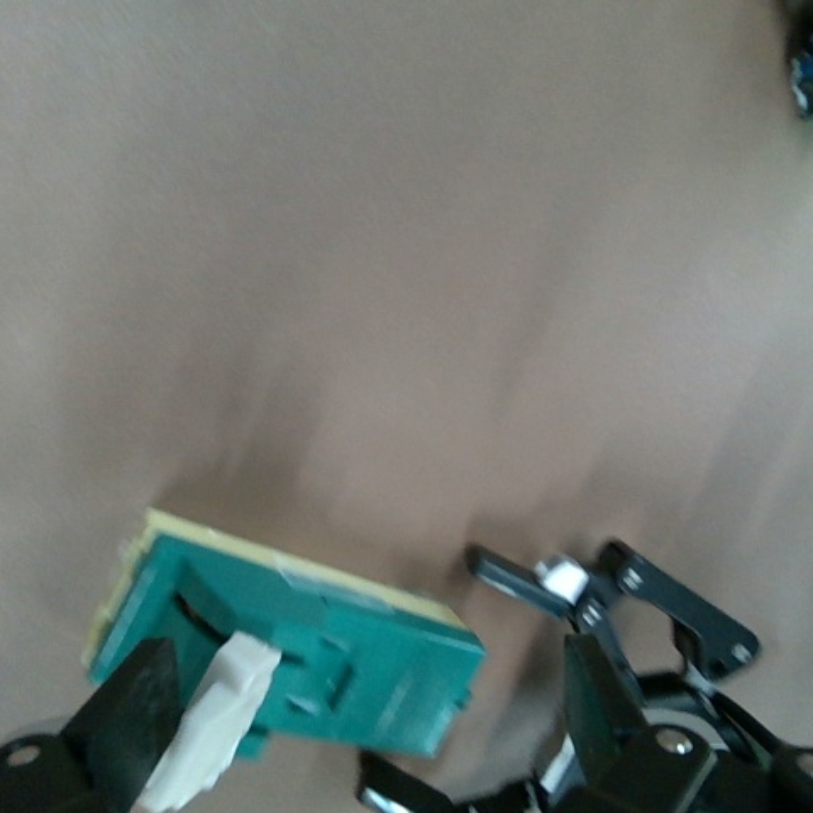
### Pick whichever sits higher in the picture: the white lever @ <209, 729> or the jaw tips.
the jaw tips

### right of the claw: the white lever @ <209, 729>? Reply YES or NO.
NO

